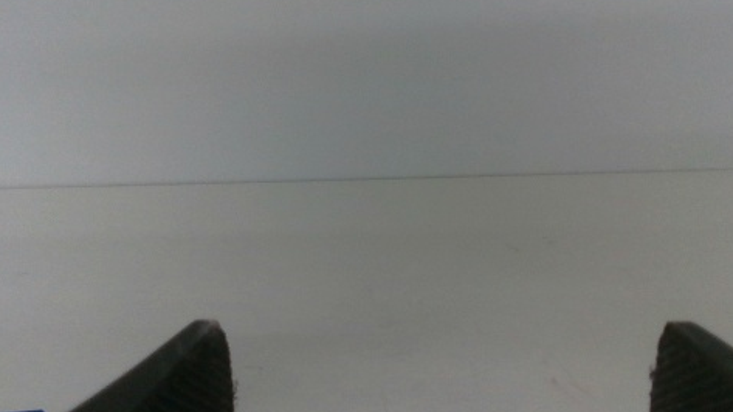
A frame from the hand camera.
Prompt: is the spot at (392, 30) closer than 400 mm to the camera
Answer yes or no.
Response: no

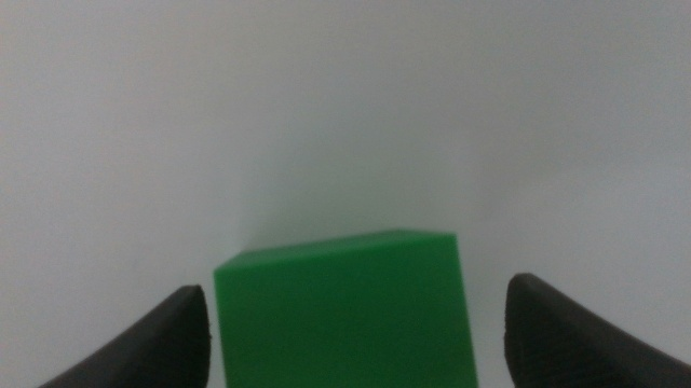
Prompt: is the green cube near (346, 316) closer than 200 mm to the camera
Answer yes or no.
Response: yes

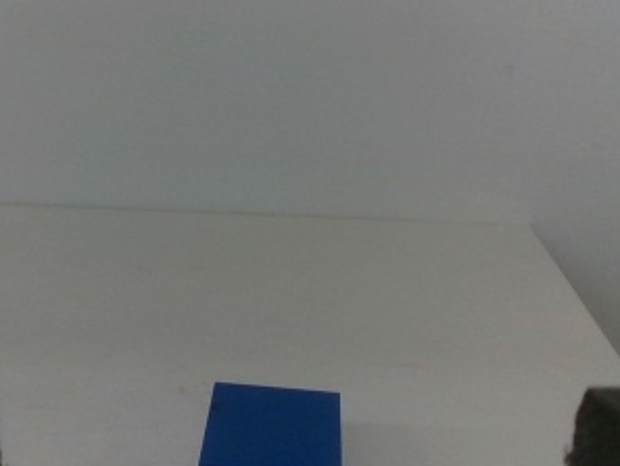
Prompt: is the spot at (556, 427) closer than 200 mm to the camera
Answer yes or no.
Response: no

